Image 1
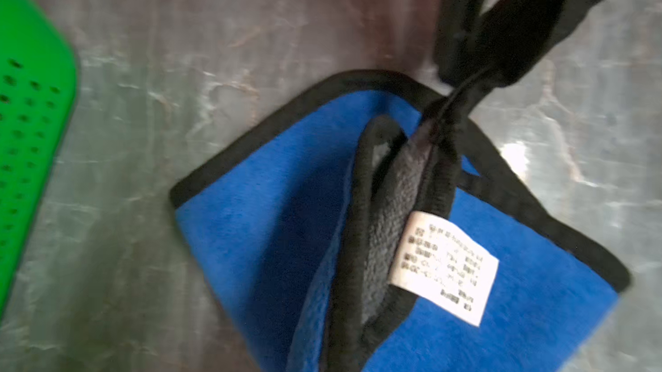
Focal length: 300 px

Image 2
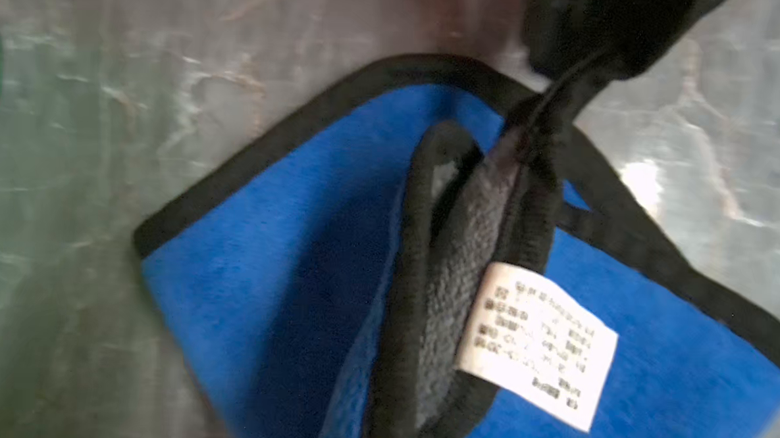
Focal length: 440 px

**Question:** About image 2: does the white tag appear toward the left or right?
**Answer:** right

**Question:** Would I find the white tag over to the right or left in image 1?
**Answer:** right

